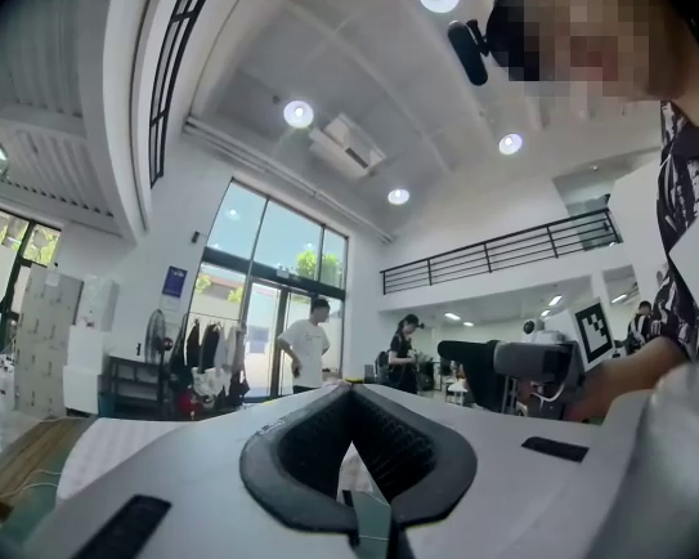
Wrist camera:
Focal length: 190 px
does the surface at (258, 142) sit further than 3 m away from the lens yes
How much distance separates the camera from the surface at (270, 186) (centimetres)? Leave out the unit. 414.1
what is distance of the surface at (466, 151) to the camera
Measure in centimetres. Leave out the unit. 446.9
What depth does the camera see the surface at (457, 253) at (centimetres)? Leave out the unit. 477.1
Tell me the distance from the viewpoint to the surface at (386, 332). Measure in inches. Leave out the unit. 238.9
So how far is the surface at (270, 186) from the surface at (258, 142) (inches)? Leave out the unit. 49.1
